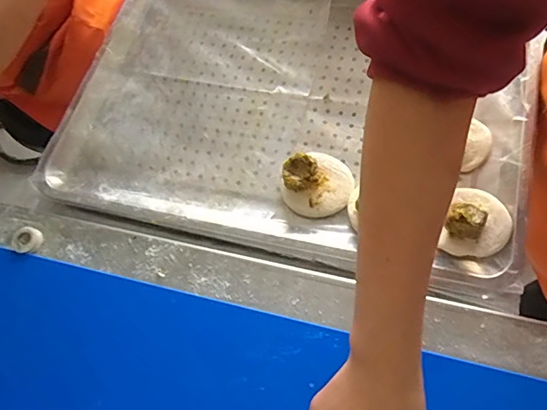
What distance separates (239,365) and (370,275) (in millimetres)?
209

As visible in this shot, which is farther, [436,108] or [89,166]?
[89,166]

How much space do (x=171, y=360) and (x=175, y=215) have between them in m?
0.16

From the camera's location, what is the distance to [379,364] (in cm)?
31.6

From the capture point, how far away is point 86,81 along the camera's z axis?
65.5 centimetres

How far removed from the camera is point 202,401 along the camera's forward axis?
46.4 centimetres

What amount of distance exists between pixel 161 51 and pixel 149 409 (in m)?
0.46

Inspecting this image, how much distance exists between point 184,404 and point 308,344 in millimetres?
134

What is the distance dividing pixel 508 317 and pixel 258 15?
0.51 metres

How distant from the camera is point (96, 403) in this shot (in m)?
0.48

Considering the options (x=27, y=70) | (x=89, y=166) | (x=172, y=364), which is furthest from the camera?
(x=27, y=70)

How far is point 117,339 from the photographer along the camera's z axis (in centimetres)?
50.1

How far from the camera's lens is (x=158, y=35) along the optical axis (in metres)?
0.67

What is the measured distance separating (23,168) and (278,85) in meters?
1.12

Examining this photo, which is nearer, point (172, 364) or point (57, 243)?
point (172, 364)

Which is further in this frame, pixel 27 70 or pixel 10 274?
pixel 27 70

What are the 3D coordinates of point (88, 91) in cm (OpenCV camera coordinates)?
(-24.7, -15.5, 64.4)

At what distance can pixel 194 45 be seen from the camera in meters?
0.67

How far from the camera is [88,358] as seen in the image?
0.50 meters

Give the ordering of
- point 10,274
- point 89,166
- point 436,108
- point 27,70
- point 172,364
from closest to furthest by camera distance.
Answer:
point 436,108
point 172,364
point 10,274
point 89,166
point 27,70

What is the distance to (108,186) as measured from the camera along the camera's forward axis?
1.949ft

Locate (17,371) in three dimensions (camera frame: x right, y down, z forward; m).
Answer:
(-0.258, 0.168, 0.504)

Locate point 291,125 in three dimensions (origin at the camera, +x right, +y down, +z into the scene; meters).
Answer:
(0.024, -0.102, 0.590)
